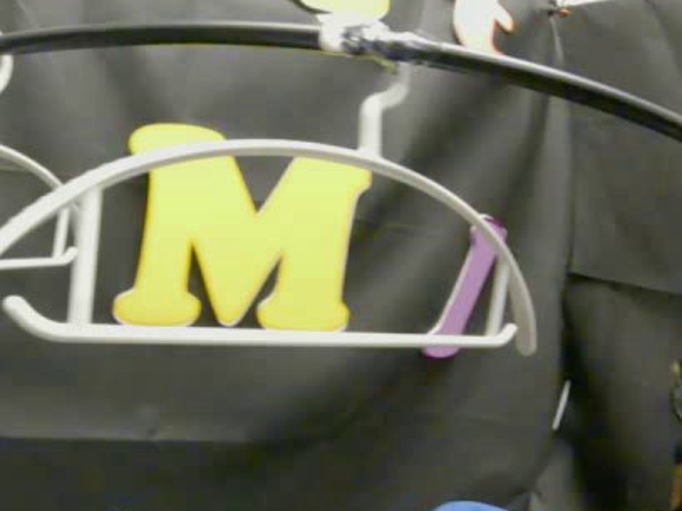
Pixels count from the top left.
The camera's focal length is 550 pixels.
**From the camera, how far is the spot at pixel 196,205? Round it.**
Looks like 65cm.

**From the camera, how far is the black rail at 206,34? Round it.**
Looks like 26cm.

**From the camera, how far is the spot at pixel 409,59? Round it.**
Looks like 26cm.

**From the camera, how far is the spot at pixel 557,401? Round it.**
Looks like 88cm.

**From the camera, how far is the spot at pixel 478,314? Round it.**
Looks like 84cm.

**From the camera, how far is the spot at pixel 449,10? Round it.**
Looks like 91cm.

